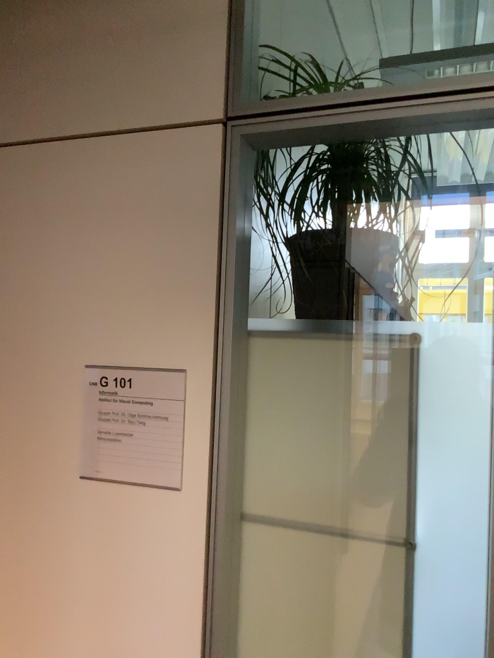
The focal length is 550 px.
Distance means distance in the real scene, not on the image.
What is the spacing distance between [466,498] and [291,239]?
0.64 meters

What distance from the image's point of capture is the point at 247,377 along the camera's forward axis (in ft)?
3.48

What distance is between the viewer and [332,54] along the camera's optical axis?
1.83 meters

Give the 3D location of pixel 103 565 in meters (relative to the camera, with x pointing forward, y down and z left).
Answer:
(1.02, 0.45, 0.27)

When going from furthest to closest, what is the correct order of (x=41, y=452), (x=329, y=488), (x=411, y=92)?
(x=41, y=452) > (x=329, y=488) > (x=411, y=92)

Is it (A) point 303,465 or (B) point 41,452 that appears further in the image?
(B) point 41,452

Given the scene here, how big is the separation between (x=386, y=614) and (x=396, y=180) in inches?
35.5

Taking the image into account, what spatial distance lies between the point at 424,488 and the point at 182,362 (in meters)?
0.47

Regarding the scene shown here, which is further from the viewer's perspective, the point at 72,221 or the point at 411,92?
the point at 72,221

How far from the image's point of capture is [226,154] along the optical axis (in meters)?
0.98

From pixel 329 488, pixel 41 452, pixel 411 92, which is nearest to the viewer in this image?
pixel 411 92

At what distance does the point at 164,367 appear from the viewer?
995 mm

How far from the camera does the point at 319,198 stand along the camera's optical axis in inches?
47.0

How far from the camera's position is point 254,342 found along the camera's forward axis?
3.48ft

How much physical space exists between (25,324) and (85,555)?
47 centimetres

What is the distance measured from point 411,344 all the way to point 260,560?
494 millimetres

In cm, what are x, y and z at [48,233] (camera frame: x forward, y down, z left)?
(111, -18, 40)

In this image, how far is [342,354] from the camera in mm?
1001

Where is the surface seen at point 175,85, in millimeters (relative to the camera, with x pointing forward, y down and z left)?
(1021, -443, 133)

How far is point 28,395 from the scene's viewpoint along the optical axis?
1102mm

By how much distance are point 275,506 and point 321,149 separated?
0.77m

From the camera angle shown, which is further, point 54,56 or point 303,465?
point 54,56

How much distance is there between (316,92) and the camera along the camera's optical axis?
102cm
